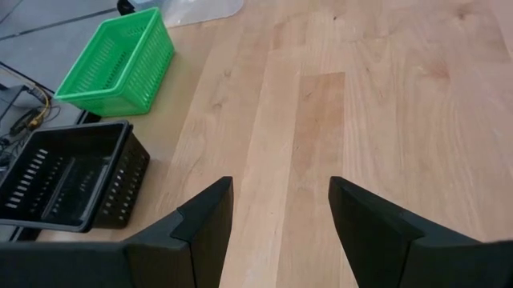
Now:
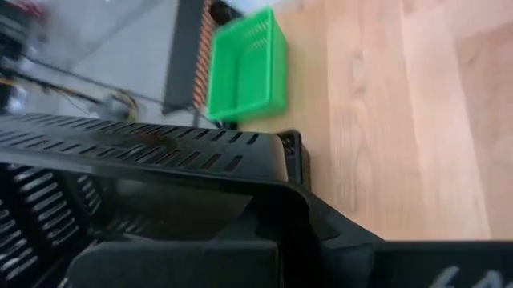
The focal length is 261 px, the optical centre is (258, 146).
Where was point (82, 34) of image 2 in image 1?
[15, 15]
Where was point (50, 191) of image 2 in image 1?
out of view
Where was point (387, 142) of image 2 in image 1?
[223, 156]
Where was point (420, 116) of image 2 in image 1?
[257, 136]
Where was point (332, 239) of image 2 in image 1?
on the gripper
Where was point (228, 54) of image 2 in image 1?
[113, 46]
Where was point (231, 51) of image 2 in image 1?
[117, 44]
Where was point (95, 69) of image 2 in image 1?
[16, 53]
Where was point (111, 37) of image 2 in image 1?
[50, 28]
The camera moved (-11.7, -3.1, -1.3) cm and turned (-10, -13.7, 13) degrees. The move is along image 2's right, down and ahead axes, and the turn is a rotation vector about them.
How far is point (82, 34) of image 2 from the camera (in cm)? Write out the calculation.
In image 1: (15, 15)
Lens distortion: small
Without the rotation = (15, 15) rotated by (10, 13.7, -13) degrees = (74, 31)
Parallax in x = 74 − 82 = -8 px, too small to triangulate
Depth by eye ≈ 430.1 cm
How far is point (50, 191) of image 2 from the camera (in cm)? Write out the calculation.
In image 1: out of view, so can't triangulate
Depth by eye ≈ 19.2 cm
